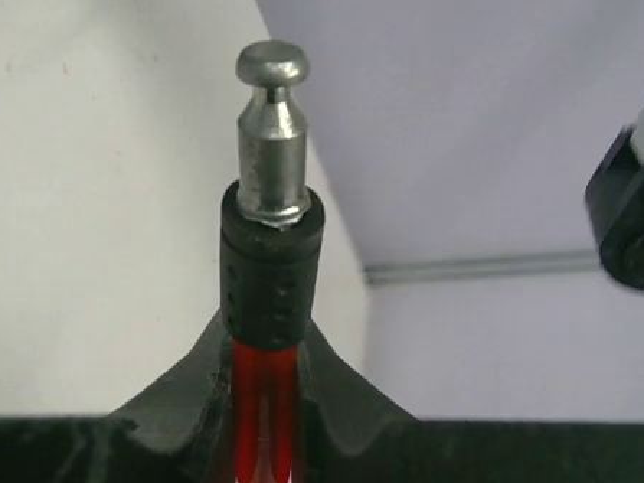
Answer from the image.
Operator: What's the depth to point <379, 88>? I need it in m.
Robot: Close to 0.747 metres.
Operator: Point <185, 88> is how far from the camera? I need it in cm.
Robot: 44.0 centimetres or so.
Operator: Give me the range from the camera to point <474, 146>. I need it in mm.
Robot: It's about 787 millimetres away.
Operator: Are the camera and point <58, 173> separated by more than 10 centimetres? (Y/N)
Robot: Y
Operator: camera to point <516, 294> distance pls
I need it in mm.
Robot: Estimated at 910 millimetres.
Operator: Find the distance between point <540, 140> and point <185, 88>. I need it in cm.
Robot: 51.1 centimetres
